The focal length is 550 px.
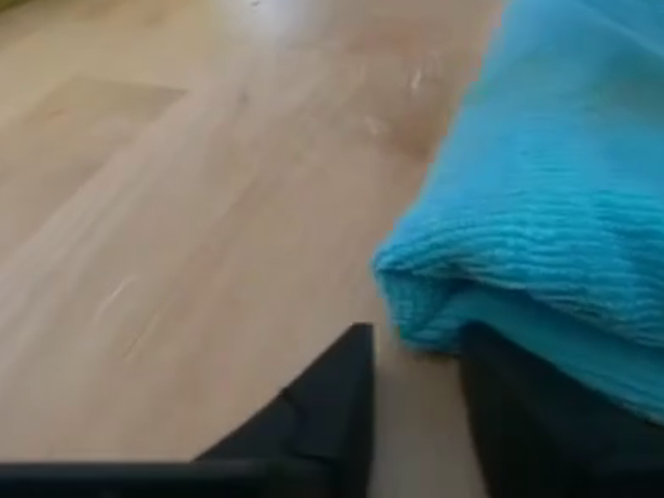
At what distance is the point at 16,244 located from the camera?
0.465 feet

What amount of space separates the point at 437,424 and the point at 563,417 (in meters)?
0.034

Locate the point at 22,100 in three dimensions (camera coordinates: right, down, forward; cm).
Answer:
(-10.8, -5.2, 20.0)

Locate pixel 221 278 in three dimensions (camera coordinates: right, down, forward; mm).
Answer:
(-25, 7, 128)

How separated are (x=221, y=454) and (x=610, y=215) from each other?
6.7 cm

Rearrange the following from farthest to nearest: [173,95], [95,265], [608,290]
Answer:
[173,95]
[95,265]
[608,290]

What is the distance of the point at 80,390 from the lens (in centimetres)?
10.8

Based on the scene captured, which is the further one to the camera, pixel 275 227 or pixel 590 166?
pixel 275 227

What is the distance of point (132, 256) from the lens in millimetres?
136

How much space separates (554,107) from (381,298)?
0.056 meters

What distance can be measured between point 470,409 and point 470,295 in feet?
0.066

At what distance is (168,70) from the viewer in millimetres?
211

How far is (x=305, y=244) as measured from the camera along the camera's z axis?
0.135 meters

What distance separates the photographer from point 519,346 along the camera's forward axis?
0.092 metres

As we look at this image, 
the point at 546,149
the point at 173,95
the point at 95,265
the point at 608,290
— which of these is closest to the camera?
the point at 608,290

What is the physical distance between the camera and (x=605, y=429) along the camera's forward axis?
6.2cm

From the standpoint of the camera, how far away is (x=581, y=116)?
11.1cm

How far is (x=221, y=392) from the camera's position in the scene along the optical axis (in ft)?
0.346

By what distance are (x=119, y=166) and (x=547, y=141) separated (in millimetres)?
121

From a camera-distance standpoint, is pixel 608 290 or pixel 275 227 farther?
pixel 275 227

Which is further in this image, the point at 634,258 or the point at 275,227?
the point at 275,227

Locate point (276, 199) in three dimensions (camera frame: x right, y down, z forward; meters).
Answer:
(-0.014, -0.013, 0.149)

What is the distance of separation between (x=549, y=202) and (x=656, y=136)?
0.111ft
